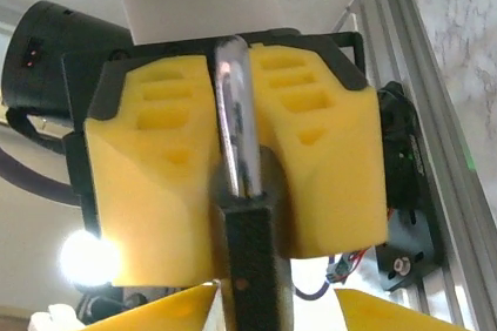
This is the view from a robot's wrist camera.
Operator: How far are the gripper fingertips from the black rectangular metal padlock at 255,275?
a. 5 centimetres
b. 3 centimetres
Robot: b
